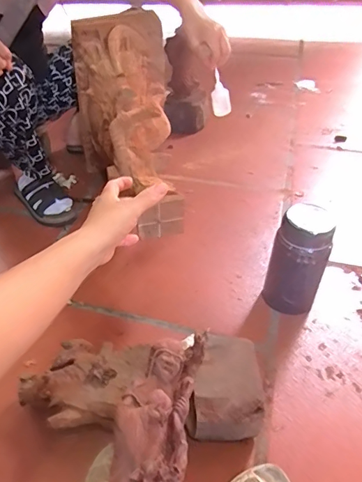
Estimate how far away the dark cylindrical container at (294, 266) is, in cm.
80.8
